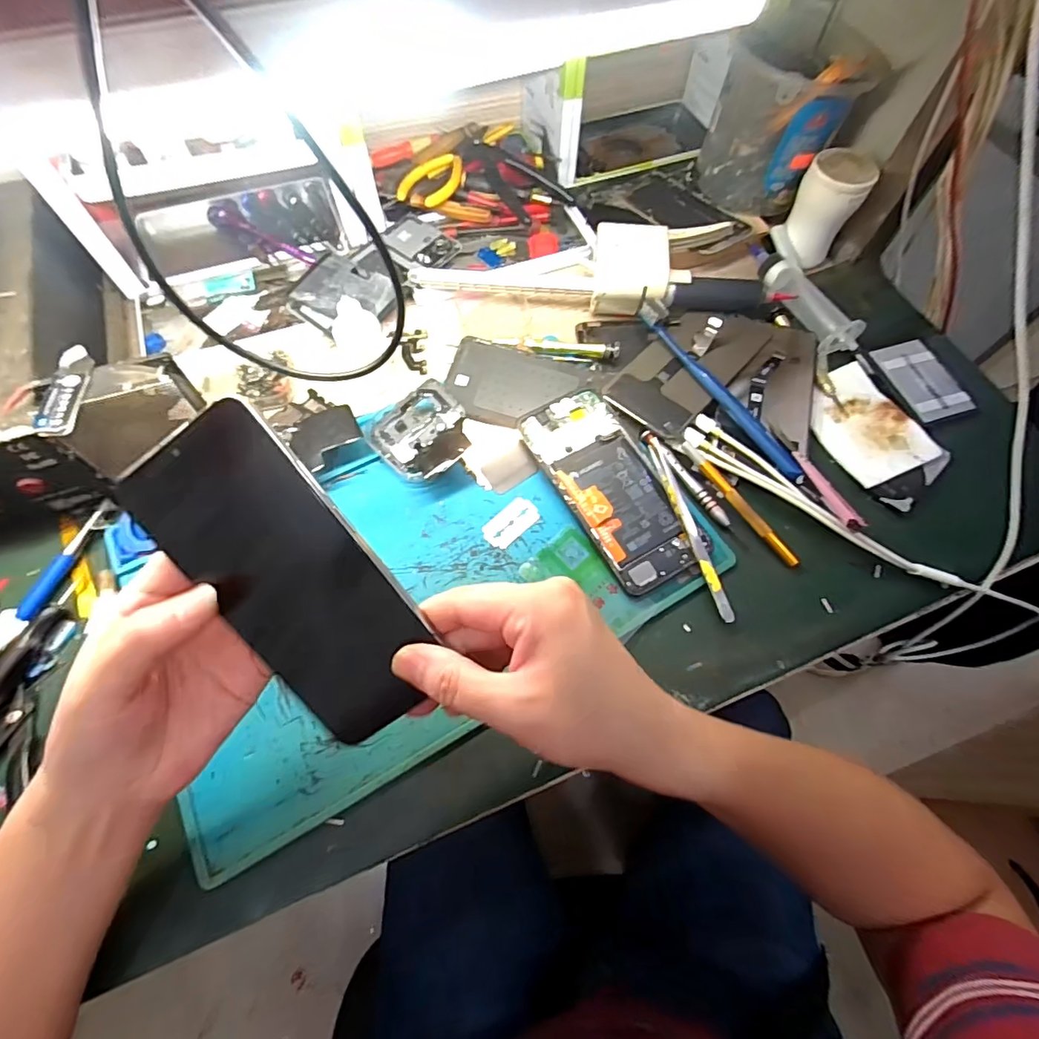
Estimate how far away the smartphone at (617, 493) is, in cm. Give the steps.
Opposite edges: (551, 402), (672, 579)
True size parallel to the image plane: about 15.8 cm
Size in the image = sqrt((672 - 551)^2 + (579 - 402)^2) = 214 px
Focal length: about 510 px
Distance from the camera = focal length * true size / size in the image = 510 * 15.8 / 214 = 37.7 cm
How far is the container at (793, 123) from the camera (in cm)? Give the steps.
Opposite edges: (839, 21), (707, 198)
True size parallel to the image plane: about 20.3 cm
Size in the image = sqrt((839 - 707)^2 + (198 - 21)^2) = 221 px
Distance from the camera = focal length * true size / size in the image = 510 * 20.3 / 221 = 46.8 cm
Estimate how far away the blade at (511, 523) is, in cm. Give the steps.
Opposite edges: (488, 543), (533, 503)
True size parallel to the image plane: about 4.5 cm
Size in the image = sqrt((533 - 488)^2 + (543 - 503)^2) = 60 px
Distance from the camera = focal length * true size / size in the image = 510 * 4.5 / 60 = 38.2 cm
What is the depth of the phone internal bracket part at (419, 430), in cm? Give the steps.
Opposite edges: (387, 464), (460, 405)
True size parallel to the image plane: about 7.1 cm
Size in the image = sqrt((460 - 387)^2 + (464 - 405)^2) = 94 px
Distance from the camera = focal length * true size / size in the image = 510 * 7.1 / 94 = 38.5 cm
